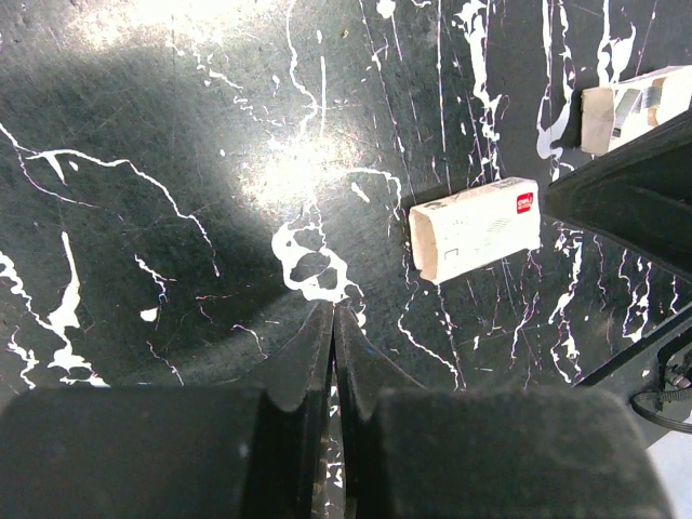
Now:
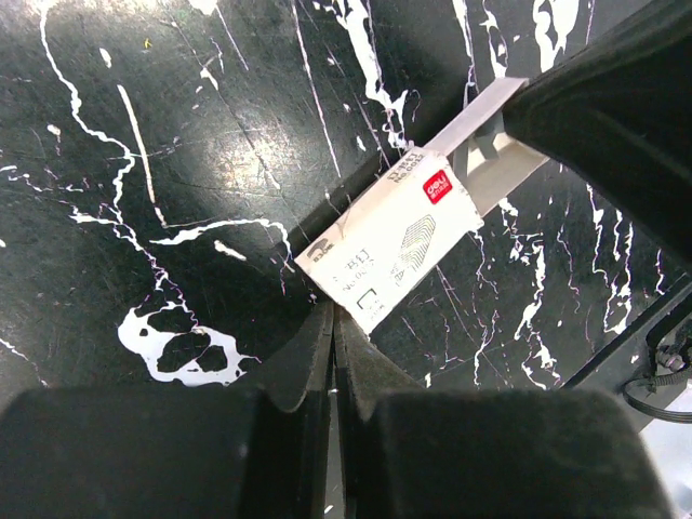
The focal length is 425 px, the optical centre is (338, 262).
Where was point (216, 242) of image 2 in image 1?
[353, 184]
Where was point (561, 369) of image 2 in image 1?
[583, 363]
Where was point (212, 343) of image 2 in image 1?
[330, 265]
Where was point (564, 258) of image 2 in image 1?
[597, 258]
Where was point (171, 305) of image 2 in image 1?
[311, 226]
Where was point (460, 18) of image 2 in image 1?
[545, 48]
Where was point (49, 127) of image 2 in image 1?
[273, 76]
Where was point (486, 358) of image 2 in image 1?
[523, 335]
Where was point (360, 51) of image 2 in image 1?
[475, 60]
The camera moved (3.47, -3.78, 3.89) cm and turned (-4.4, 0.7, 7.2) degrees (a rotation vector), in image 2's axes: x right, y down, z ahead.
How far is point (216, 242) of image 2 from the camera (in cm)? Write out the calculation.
Same point in image 1: (353, 184)
Lens distortion: small
With the camera's turn undone = (353, 184) rotated by (4.4, -0.7, -7.2) degrees = (336, 149)
Shift in x = 336 - 216 = 120 px
Pixels from centre = 336 - 338 = -2 px
Depth = (focal length × move right - pixels from centre × move ahead) / shift = (425 × 3.47 - (-2) × 3.89) / 120 = (1474.75 - (-7.78)) / 120 = 1482.53 / 120 = 12.4 cm
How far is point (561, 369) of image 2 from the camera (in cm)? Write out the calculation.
Same point in image 1: (583, 363)
Lens distortion: small
With the camera's turn undone = (583, 363) rotated by (4.4, -0.7, -7.2) degrees = (582, 298)
Shift in y = 298 - 369 = -71 px
Pixels from centre = 298 - 262 = 36 px
Depth = (focal length × move down - pixels from centre × move ahead) / shift = (425 × (-3.78) - 36 × 3.89) / (-71) = (-1606.5 - 140.04) / (-71) = -1746.54 / (-71) = 24.6 cm
